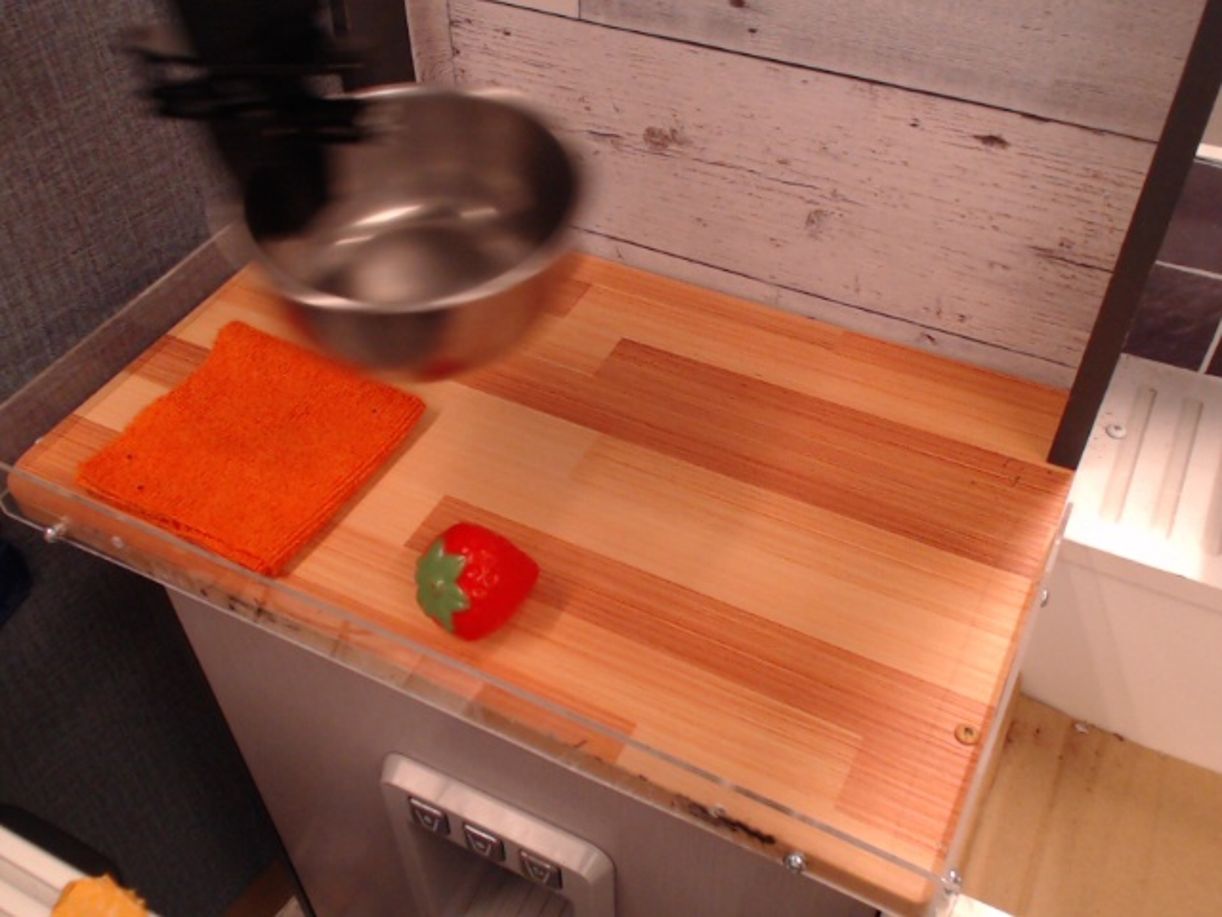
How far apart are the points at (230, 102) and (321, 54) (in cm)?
4.9
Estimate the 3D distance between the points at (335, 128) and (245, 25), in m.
0.04
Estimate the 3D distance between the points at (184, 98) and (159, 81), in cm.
1.5
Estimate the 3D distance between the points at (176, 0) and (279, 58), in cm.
3.4
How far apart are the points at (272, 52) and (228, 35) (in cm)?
1.4
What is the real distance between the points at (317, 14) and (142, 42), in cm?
6.2
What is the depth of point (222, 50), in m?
0.36
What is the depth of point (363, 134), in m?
0.36
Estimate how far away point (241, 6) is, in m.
0.35
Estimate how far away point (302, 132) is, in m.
0.38
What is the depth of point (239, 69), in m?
0.36
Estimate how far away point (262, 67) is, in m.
0.36
